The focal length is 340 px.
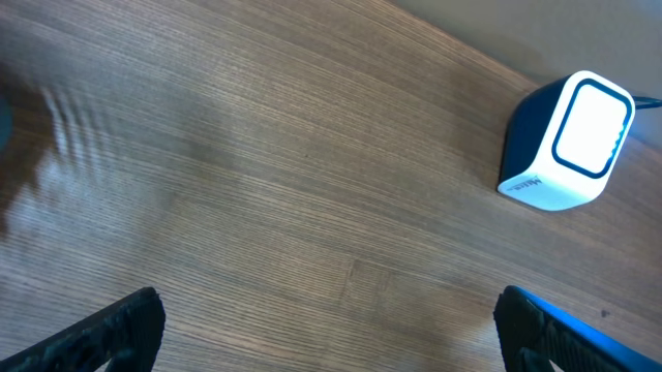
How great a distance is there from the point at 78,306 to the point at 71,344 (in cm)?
22.9

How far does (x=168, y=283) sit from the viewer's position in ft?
0.85

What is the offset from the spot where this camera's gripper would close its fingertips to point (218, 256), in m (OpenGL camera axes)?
(-0.091, -0.023, -0.179)

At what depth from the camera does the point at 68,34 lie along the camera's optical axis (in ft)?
0.90

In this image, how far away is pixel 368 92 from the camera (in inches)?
13.64

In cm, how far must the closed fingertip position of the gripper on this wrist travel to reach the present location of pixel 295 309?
20.3

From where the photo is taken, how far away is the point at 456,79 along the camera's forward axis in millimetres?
383

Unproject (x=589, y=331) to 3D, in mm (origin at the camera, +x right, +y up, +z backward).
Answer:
(53, -30, -68)

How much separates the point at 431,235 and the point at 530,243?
0.12 metres

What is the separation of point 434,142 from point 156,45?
0.928ft

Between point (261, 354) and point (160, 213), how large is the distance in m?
0.14

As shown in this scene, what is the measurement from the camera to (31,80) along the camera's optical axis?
261mm

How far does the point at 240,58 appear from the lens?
313mm

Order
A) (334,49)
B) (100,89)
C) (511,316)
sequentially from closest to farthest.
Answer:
(511,316), (100,89), (334,49)

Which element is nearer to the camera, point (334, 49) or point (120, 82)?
point (120, 82)

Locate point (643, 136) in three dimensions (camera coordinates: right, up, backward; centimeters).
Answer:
(43.1, 7.0, -45.8)

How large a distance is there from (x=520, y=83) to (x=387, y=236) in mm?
267

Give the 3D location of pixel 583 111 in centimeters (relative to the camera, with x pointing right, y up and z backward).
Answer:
(24.0, 7.3, -31.6)

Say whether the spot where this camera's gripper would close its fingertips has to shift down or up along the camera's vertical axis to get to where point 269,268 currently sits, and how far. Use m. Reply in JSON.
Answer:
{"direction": "down", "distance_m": 0.035}

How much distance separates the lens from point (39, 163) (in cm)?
25.1

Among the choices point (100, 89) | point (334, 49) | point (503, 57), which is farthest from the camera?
point (503, 57)

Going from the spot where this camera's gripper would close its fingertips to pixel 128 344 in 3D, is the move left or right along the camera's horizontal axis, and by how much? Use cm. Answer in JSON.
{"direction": "left", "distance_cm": 4.8}

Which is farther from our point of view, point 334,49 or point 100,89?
point 334,49

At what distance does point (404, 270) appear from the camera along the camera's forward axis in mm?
319

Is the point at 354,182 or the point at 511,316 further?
the point at 354,182

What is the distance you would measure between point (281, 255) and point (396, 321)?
123 millimetres

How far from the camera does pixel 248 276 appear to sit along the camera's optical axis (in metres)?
0.28
